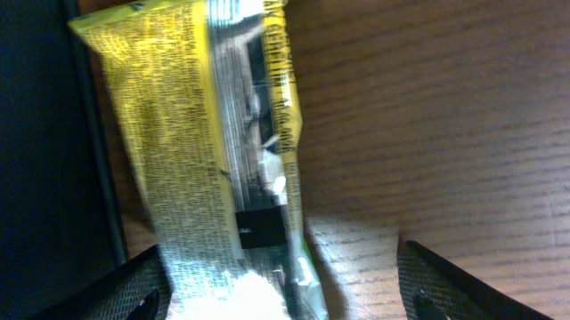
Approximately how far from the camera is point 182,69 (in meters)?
0.069

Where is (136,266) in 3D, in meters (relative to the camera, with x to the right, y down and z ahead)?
(-0.038, 0.028, 0.075)

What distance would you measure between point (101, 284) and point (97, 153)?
0.142 ft

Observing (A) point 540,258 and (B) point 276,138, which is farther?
(A) point 540,258

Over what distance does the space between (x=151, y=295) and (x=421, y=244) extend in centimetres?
8.1

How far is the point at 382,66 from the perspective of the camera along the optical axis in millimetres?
82

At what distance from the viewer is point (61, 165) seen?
0.260 ft

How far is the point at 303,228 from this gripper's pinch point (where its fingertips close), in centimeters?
1.4

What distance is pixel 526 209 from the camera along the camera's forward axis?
90 mm

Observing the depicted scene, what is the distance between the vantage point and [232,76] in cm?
6.8

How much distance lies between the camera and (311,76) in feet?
0.276

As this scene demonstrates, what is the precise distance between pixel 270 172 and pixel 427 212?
0.055 metres

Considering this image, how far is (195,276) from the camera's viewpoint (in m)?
0.084

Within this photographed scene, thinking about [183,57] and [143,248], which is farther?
[143,248]

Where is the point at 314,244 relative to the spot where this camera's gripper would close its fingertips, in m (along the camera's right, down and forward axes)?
(0.011, -0.005, 0.004)

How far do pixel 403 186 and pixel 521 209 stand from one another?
38 millimetres

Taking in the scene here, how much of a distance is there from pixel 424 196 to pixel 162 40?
0.087m

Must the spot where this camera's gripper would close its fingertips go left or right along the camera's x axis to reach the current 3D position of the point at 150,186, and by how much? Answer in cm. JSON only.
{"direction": "left", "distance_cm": 3.5}

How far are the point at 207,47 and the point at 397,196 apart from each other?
0.071 meters

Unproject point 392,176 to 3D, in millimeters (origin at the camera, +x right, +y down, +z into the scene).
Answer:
(34, 6, 90)

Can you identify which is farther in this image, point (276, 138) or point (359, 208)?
point (359, 208)

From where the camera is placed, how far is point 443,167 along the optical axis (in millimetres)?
88

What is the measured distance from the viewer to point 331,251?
9.9 cm

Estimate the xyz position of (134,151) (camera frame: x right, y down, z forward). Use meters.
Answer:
(-0.039, -0.002, 0.075)
